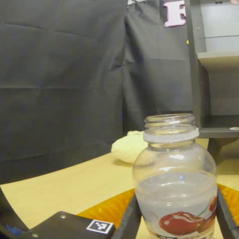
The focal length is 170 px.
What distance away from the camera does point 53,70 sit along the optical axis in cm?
85.1

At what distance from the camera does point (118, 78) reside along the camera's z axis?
1.111 meters

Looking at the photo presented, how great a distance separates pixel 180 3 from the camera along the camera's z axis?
93.8 centimetres

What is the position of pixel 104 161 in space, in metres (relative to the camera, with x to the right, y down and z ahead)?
(-0.065, 0.181, 0.605)

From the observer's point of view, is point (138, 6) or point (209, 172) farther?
point (138, 6)

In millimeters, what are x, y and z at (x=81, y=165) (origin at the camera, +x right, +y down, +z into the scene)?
(-151, 192, 582)

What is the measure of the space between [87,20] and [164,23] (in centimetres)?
59.0

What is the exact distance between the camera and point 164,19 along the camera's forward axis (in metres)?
1.010

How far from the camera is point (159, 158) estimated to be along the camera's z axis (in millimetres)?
103

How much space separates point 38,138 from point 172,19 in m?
1.297

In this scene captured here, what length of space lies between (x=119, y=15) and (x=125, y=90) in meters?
0.761

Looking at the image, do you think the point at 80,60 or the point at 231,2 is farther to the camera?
the point at 80,60

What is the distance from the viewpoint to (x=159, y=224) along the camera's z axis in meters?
0.092

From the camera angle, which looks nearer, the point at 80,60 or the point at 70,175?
the point at 70,175

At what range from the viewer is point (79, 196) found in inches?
14.33

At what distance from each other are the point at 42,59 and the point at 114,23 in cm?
68.1

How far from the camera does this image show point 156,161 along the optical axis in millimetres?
103
